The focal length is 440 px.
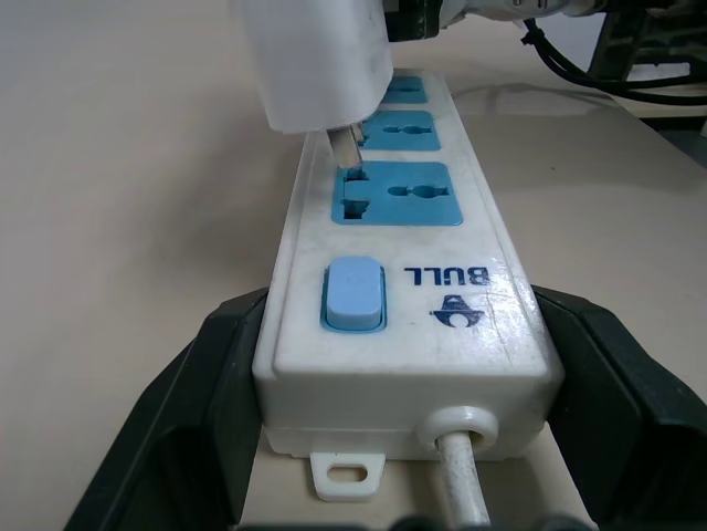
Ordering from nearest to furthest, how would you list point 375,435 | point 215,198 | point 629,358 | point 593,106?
1. point 629,358
2. point 375,435
3. point 215,198
4. point 593,106

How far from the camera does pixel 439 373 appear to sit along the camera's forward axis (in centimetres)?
7.6

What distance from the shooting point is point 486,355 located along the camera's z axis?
0.078 metres

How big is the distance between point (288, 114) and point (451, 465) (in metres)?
0.074

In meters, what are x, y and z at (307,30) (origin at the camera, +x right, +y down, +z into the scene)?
(-0.008, -0.040, 0.074)

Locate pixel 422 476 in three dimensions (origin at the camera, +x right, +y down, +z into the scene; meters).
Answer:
(0.015, 0.046, 0.095)

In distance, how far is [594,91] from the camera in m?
0.275

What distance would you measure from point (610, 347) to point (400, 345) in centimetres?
3.4

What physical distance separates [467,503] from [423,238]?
56 mm

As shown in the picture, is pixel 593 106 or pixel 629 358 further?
pixel 593 106

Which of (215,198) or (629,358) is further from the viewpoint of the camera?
(215,198)

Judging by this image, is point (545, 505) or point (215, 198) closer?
point (545, 505)

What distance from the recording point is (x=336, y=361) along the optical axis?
7.7cm

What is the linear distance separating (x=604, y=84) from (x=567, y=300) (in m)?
0.244

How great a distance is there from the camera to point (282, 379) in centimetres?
7.7

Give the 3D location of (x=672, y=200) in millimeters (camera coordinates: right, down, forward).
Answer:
(133, -28, 179)

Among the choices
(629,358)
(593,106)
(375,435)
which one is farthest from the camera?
(593,106)

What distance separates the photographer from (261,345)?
80 mm

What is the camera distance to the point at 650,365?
2.57 inches

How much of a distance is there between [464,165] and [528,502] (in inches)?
3.60

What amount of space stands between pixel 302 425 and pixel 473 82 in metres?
0.263

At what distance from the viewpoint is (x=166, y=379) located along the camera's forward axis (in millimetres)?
66

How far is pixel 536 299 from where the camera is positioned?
0.089 metres
